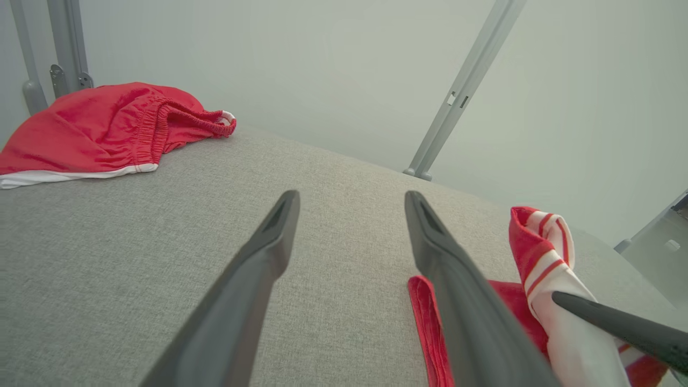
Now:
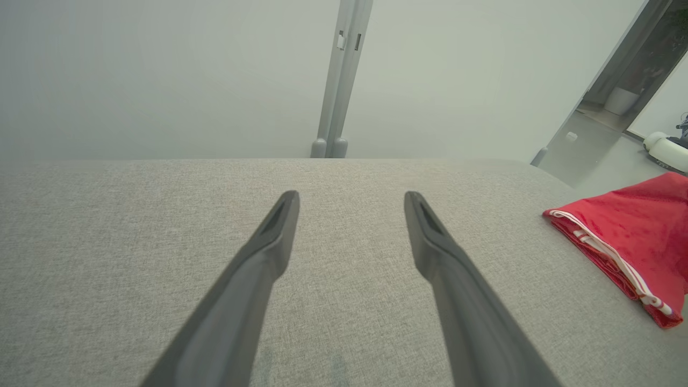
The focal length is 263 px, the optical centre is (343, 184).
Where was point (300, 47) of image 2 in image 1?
[418, 97]
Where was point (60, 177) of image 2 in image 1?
[276, 142]
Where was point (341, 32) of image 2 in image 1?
[453, 93]
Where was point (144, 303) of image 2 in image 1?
[330, 211]
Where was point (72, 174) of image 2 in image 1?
[281, 142]
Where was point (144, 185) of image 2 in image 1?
[320, 159]
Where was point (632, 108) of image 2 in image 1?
out of view
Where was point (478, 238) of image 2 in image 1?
hidden
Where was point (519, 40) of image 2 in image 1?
[614, 128]
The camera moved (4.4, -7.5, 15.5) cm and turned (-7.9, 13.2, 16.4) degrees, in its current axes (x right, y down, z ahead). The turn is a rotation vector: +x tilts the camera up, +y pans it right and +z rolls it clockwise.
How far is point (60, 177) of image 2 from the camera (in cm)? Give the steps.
In image 1: (276, 142)
Lens distortion: too large to triangulate
Estimated depth: about 24.8 cm
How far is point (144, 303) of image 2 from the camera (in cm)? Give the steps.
In image 1: (330, 211)
Lens distortion: too large to triangulate
Estimated depth: about 16.8 cm
